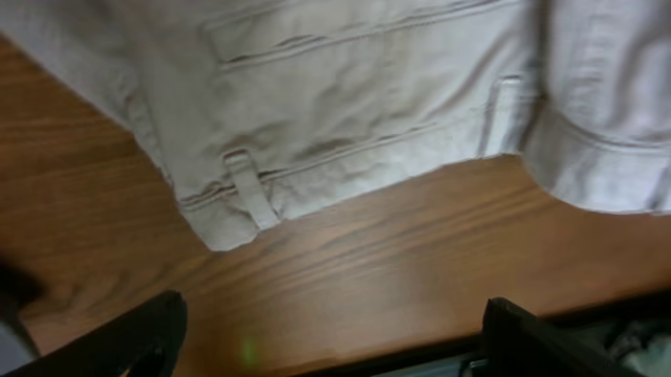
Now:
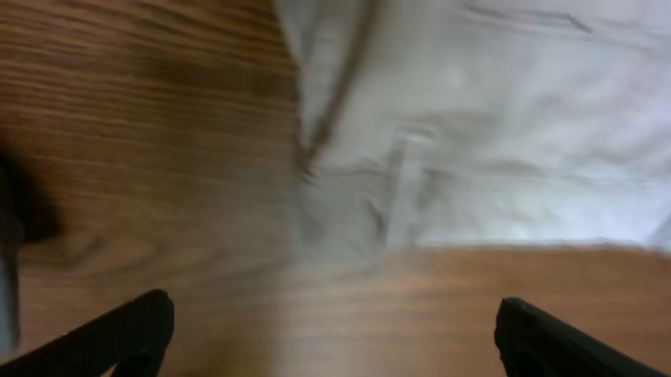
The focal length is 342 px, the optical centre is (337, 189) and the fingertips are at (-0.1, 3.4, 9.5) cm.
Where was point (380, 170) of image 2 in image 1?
[227, 185]
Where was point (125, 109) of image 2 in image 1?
[40, 197]
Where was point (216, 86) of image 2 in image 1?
[91, 163]
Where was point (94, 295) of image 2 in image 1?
[97, 321]
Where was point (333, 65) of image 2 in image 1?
[152, 131]
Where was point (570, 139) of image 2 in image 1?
[360, 113]
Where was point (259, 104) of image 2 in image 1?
[132, 161]
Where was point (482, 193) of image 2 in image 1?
[313, 172]
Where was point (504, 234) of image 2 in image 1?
[352, 190]
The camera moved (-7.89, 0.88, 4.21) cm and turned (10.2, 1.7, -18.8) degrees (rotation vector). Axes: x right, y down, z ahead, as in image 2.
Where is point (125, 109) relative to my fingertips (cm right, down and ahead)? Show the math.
Match in image 1: (40, 197)
Lens distortion: small
Without the rotation = (40, 197) rotated by (-10.2, -1.7, 18.8) degrees = (27, 158)
Parallax in x = 27 − 125 = -98 px
Pixels from centre = 27 − 337 = -310 px
Depth = (focal length × move right − pixels from centre × move ahead) ÷ parallax = (342 × (-7.89) − (-310) × 4.21) ÷ (-98) = (-2698.38 − (-1305.1)) ÷ (-98) = -1393.28 ÷ (-98) = 14.2 cm
Right of the camera = (x − centre x) × depth ÷ focal length = (125 − 337) × 14.2 ÷ 342 = -8.8 cm
Down from the camera = (y − centre y) × depth ÷ focal length = (109 − 189) × 14.2 ÷ 342 = -3.3 cm
Offset = (right, down, depth) − fingertips = (-8.8, -3.3, 14.2) − (-0.1, 3.4, 9.5) = (-8.7, -6.7, 4.7) cm
Between the fingers? no
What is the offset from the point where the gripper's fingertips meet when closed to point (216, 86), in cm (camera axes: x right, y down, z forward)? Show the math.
Match in image 1: (91, 163)
Lens distortion: small
Without the rotation = (91, 163) rotated by (-10.2, -1.7, 18.8) degrees = (92, 143)
Parallax in x = 92 − 216 = -124 px
Pixels from centre = 92 − 337 = -245 px
Depth = (focal length × move right − pixels from centre × move ahead) ÷ parallax = (342 × (-7.89) − (-245) × 4.21) ÷ (-124) = (-2698.38 − (-1031.45)) ÷ (-124) = -1666.93 ÷ (-124) = 13.4 cm
Right of the camera = (x − centre x) × depth ÷ focal length = (216 − 337) × 13.4 ÷ 342 = -4.7 cm
Down from the camera = (y − centre y) × depth ÷ focal length = (86 − 189) × 13.4 ÷ 342 = -4.0 cm
Offset = (right, down, depth) − fingertips = (-4.7, -4.0, 13.4) − (-0.1, 3.4, 9.5) = (-4.6, -7.4, 3.9) cm
Between the fingers? no
